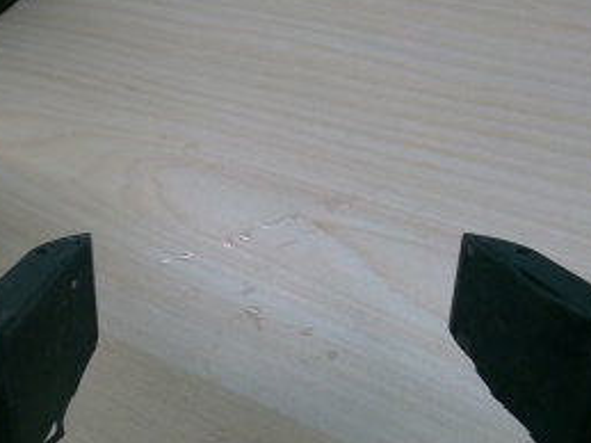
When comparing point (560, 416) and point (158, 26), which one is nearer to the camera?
point (560, 416)

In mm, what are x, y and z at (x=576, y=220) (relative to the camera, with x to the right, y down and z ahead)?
(100, 0, 193)

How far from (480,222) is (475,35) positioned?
0.374ft

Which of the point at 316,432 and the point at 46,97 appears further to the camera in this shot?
the point at 46,97

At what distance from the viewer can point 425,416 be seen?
150 mm

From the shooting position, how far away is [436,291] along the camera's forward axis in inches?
6.85

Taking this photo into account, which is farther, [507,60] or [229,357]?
[507,60]

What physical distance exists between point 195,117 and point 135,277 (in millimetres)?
83

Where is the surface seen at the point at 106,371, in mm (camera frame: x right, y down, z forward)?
(-61, 48, 152)

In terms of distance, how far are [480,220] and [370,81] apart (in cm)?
8.4

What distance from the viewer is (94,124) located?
21.6cm

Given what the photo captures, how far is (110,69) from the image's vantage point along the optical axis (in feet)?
0.784

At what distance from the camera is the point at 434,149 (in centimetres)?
21.2

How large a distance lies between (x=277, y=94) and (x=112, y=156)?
79mm

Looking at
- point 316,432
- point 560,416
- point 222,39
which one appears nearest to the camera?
point 560,416

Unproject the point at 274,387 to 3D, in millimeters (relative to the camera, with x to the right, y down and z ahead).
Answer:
(-7, 51, 153)

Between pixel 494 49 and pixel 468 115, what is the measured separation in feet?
0.161

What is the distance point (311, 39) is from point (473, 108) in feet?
0.279

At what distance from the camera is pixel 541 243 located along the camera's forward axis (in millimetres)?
187

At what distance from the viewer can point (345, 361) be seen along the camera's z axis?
0.158 m

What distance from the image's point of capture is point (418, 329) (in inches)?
6.53

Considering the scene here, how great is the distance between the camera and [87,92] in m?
0.229

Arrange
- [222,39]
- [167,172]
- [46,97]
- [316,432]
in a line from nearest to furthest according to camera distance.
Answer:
[316,432], [167,172], [46,97], [222,39]
